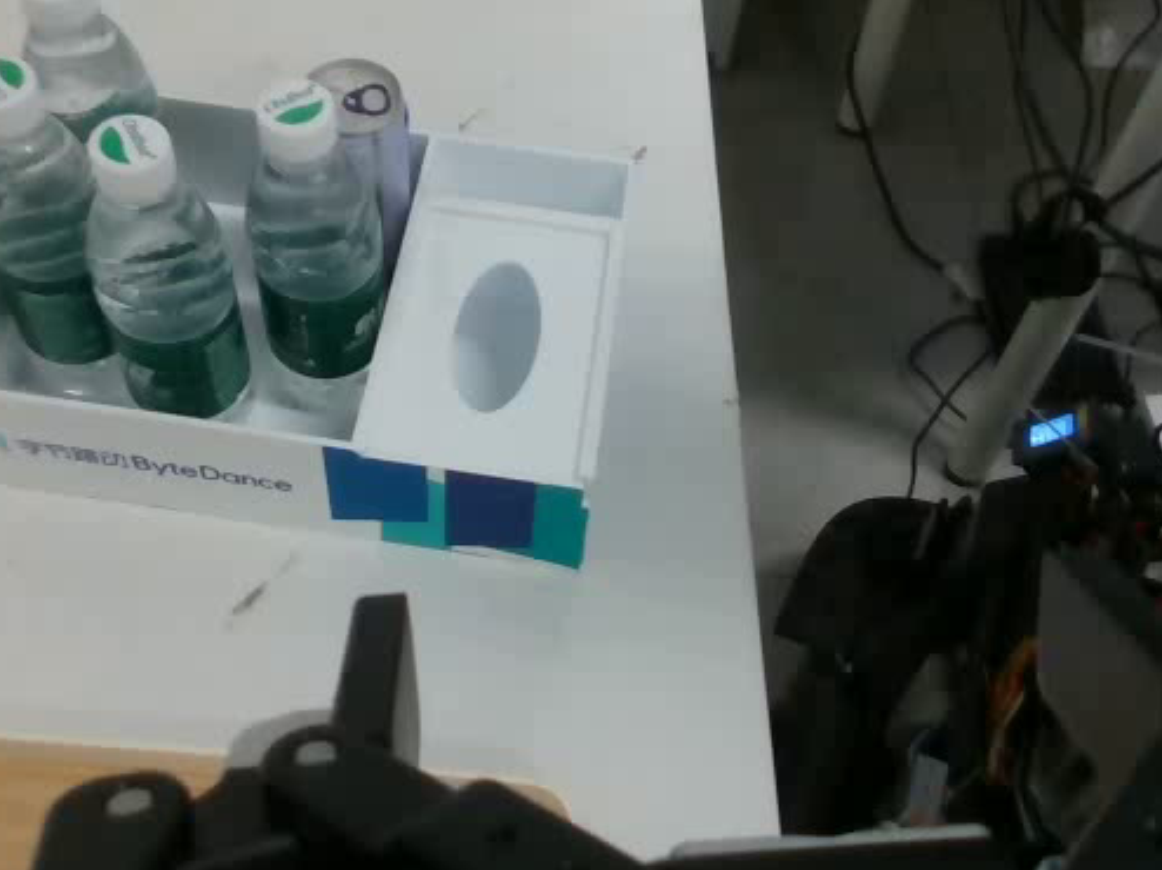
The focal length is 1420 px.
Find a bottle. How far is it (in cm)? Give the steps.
Pixel: (163, 276)
Endpoints: (97, 289), (222, 247)
Apparent size = sqrt((222 - 97)^2 + (289 - 247)^2) = 132 px
Actual size ≈ 5.5 cm
Distance = focal length * actual size / apparent size = 1420 * 5.5 / 132 = 59.2 cm
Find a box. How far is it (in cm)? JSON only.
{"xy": [466, 457], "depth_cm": 62.5}
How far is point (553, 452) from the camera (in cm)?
62.8
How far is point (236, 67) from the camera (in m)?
0.856
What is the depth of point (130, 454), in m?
0.652
